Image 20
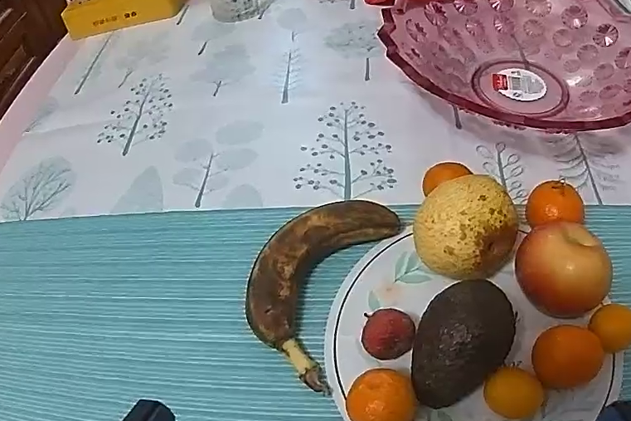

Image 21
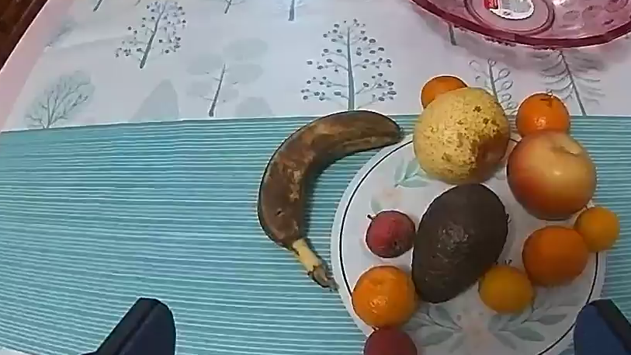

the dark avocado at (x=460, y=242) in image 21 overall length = 7.9 centimeters
